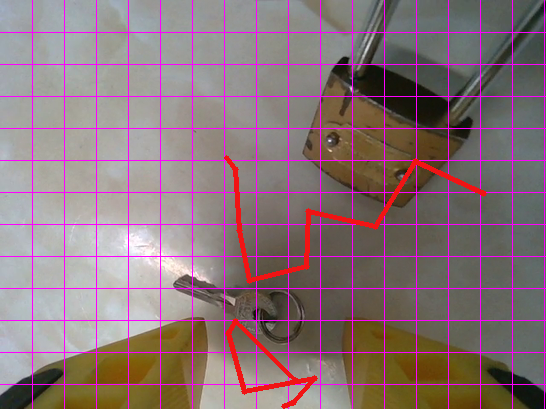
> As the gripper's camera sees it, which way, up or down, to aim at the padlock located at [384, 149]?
up
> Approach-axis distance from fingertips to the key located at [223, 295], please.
0.014m
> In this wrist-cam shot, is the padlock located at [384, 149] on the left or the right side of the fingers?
right
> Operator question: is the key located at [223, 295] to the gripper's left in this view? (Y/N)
Y
